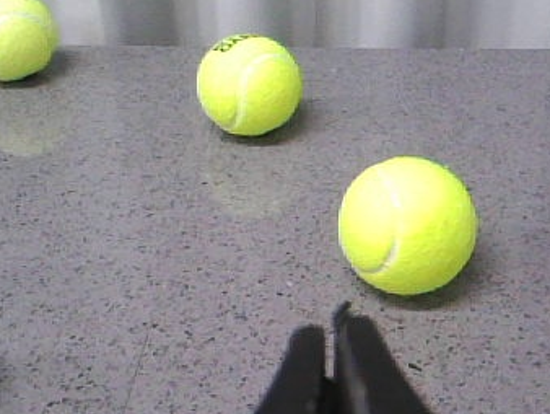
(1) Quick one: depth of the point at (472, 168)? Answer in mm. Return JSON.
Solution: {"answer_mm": 498}
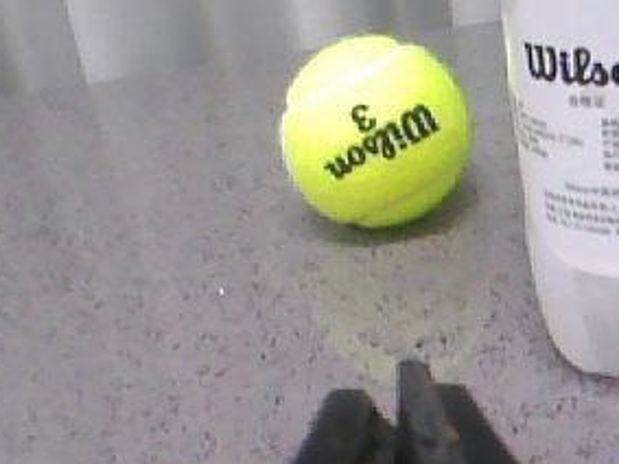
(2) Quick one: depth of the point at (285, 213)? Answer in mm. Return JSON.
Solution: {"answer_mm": 423}
